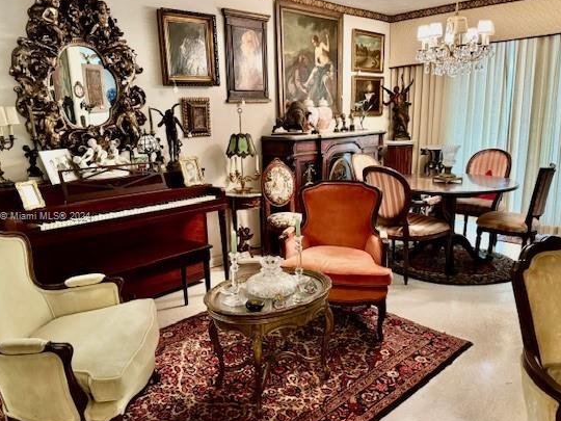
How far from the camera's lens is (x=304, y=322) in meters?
2.27

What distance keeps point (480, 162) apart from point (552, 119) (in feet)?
3.28

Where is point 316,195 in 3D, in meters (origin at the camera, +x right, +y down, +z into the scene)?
(0.28, -0.11, 3.43)

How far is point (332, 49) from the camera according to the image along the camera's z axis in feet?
17.7

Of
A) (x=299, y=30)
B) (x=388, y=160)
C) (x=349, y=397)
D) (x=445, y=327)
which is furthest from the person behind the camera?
(x=388, y=160)

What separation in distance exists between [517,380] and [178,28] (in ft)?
12.0

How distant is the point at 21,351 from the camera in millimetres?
1749

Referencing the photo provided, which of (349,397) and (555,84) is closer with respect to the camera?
(349,397)

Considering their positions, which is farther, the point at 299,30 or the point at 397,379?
the point at 299,30

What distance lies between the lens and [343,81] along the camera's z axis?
5.65 m

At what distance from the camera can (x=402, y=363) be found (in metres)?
2.66

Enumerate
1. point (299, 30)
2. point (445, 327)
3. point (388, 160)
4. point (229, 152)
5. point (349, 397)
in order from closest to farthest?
point (349, 397)
point (445, 327)
point (229, 152)
point (299, 30)
point (388, 160)

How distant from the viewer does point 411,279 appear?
4.04m

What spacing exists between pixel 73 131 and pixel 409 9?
178 inches

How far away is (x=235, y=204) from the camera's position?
421 cm

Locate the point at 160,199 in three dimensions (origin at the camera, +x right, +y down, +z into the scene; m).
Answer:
(-0.94, -0.09, 3.49)

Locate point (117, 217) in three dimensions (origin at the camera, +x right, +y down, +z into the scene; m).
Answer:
(-1.13, 0.05, 3.09)

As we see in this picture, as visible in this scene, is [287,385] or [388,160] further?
[388,160]

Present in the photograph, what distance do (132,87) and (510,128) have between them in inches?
172

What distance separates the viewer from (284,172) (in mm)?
4354

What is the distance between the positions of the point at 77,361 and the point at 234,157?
292 cm

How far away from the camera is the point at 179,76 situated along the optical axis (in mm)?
3962

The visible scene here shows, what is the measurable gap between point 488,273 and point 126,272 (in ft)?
10.3
